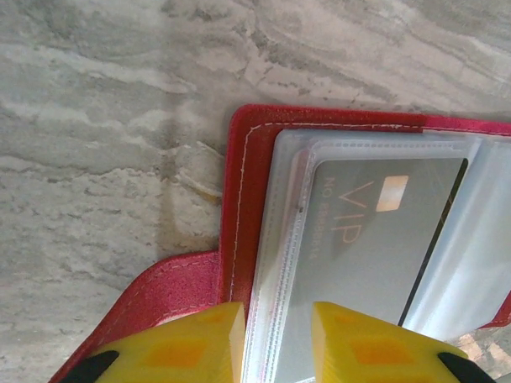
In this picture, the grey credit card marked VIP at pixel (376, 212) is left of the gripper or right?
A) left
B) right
B
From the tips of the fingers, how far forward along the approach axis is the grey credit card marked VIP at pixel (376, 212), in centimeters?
1.5 cm
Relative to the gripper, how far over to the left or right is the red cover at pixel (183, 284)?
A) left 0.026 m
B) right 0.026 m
A
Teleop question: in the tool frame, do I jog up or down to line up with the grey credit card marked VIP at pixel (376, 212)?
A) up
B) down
A
